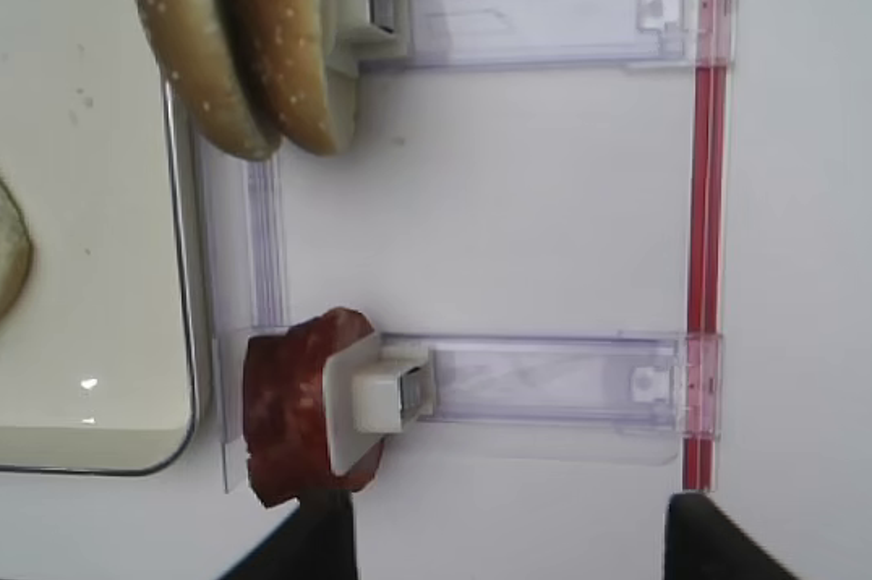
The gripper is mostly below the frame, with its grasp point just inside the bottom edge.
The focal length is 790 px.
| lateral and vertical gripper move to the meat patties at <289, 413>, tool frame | 69 millimetres left; 41 millimetres down |
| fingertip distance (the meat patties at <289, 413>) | 149 millimetres |
